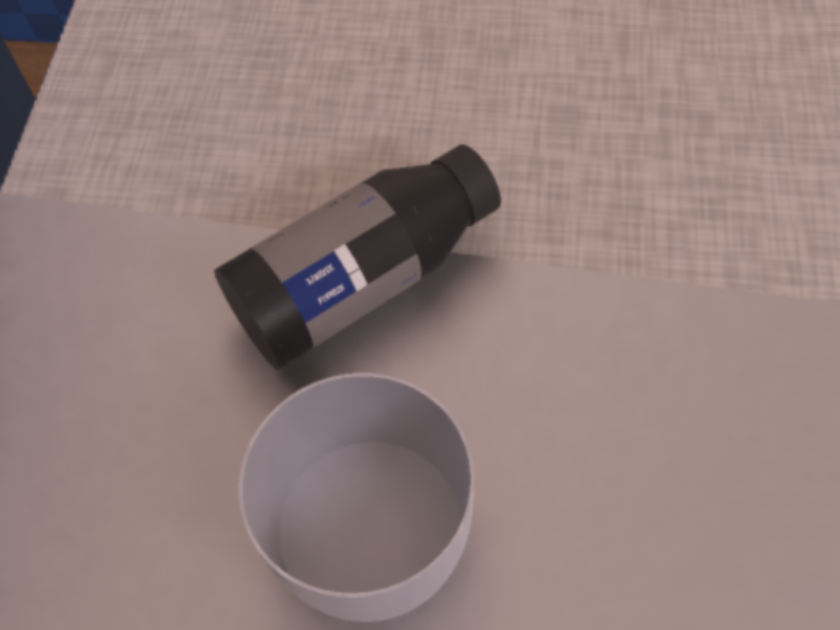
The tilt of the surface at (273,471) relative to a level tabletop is 85 degrees.
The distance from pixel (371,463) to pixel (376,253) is 3 in.
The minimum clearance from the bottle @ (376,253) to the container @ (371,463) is 1 in.
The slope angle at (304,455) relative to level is 80 degrees.
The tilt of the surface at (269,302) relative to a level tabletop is 29 degrees.
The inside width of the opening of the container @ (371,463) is 3 in.
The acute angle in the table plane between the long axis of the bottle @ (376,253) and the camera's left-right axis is 36 degrees.
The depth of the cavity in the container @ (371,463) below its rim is 2 in.
